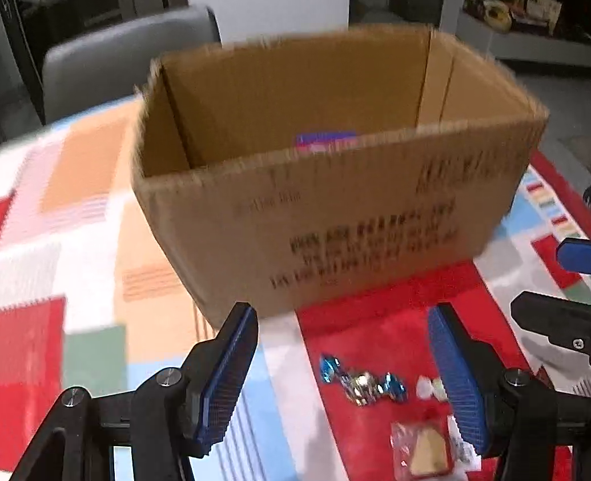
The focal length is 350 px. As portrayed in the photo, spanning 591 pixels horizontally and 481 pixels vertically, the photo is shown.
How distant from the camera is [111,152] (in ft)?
1.370

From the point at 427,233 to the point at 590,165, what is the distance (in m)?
1.896

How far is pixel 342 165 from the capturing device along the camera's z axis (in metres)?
0.154

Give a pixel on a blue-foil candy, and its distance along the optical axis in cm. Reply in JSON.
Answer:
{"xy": [361, 383], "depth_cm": 21.7}

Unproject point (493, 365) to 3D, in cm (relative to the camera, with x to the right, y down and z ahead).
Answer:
(5.0, 3.3, 7.6)

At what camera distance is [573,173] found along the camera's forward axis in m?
1.322

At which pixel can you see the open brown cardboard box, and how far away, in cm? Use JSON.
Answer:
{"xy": [347, 197], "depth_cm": 17.2}

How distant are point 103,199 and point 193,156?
151 mm

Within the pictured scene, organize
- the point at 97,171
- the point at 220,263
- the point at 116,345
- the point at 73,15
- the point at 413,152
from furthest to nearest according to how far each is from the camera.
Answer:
the point at 73,15 > the point at 97,171 > the point at 116,345 > the point at 220,263 > the point at 413,152

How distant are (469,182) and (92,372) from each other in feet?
1.030

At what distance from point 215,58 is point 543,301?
0.258m

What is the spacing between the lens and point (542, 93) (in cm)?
181.2

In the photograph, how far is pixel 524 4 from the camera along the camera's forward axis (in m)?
1.674

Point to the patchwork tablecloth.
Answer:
(21, 289)

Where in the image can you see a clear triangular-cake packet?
(427, 452)

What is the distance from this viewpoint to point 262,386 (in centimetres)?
23.5

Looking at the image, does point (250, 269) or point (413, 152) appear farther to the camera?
point (250, 269)

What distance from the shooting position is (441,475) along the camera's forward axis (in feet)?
0.580

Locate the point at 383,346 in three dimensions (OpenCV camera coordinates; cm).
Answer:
(6.3, 7.9, 24.5)

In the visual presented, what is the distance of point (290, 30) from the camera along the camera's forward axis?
3.843ft

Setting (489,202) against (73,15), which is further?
(73,15)
